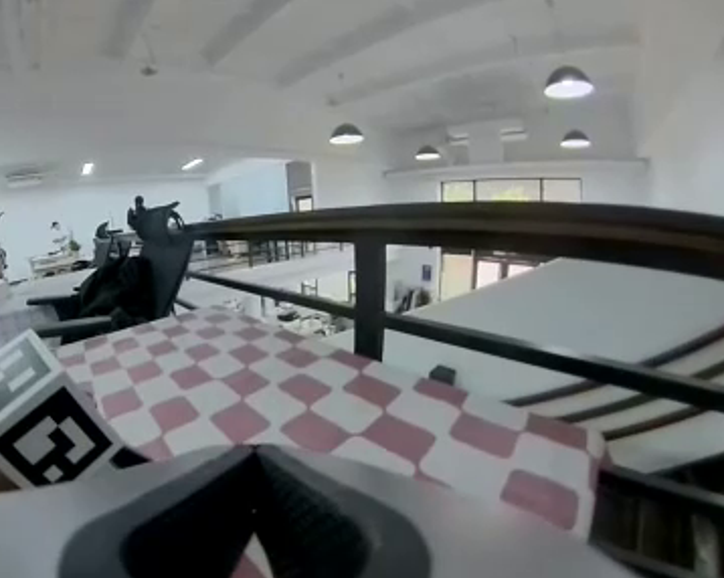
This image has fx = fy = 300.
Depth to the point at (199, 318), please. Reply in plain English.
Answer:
Roughly 0.80 m from the viewpoint.
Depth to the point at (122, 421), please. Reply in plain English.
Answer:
Roughly 0.34 m from the viewpoint.
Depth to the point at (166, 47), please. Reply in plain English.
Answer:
Roughly 2.80 m from the viewpoint.
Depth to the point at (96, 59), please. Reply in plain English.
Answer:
Roughly 2.32 m from the viewpoint.
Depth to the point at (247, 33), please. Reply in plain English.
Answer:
Roughly 3.00 m from the viewpoint.
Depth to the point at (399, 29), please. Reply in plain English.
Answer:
Roughly 3.44 m from the viewpoint.
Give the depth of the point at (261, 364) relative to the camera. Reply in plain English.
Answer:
0.56 m.
